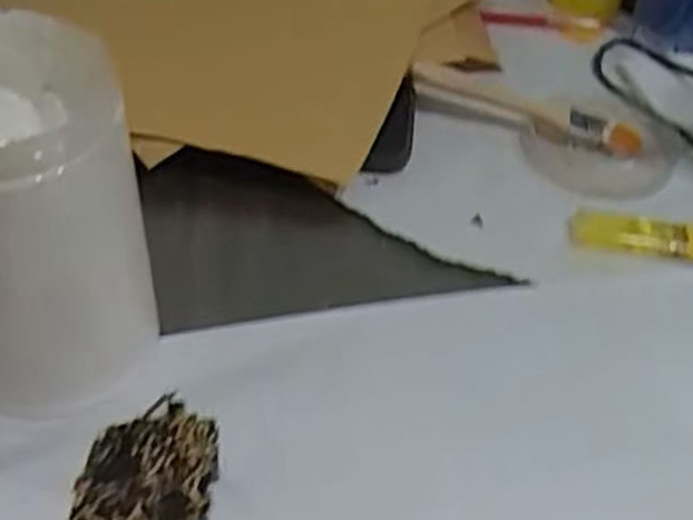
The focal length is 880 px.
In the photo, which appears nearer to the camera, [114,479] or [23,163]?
[23,163]

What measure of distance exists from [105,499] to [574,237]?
0.26 m

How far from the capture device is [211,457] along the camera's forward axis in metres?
0.34

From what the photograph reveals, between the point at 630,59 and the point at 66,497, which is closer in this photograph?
the point at 66,497

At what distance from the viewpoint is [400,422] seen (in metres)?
0.36

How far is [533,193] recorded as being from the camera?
1.528 feet

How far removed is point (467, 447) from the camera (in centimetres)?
35.4

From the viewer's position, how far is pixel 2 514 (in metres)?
0.32

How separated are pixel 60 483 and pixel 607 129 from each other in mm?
350

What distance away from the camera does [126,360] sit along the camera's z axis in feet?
1.26

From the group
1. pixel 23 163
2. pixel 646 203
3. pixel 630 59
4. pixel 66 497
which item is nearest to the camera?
pixel 23 163

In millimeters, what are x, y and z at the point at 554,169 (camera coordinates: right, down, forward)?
(117, -51, 490)

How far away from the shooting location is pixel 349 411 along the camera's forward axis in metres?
0.36

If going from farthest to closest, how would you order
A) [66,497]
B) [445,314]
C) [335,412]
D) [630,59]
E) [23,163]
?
1. [630,59]
2. [445,314]
3. [335,412]
4. [66,497]
5. [23,163]

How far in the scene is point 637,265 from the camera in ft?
1.45

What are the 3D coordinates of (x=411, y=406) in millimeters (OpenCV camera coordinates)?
(27, 61, 365)

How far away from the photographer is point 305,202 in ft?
1.54

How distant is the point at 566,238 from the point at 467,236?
5.1cm

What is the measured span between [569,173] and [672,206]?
58 millimetres

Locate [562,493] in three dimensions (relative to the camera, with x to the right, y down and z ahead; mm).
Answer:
(85, 92, 345)

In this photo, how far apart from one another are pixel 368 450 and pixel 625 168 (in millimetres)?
245

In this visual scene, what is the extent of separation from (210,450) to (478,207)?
0.668 feet

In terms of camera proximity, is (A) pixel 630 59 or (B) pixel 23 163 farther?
(A) pixel 630 59
